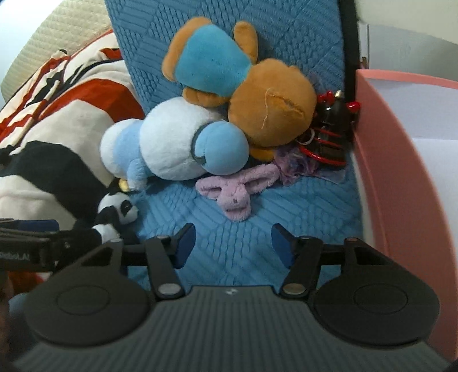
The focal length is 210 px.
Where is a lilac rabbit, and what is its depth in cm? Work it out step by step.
Location: (235, 188)
Edges: (236, 173), (247, 218)
Size in pixels = sqrt((247 - 236)**2 + (218 - 173)**2) = 46 px
Physical size ~ 5.3 cm
Depth = focal length * physical size / size in pixels = 210 * 5.3 / 46 = 24.2 cm
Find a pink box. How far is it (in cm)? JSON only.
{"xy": [401, 171], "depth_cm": 13.0}
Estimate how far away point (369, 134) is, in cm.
20.0
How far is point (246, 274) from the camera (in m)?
0.20
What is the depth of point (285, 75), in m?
0.20
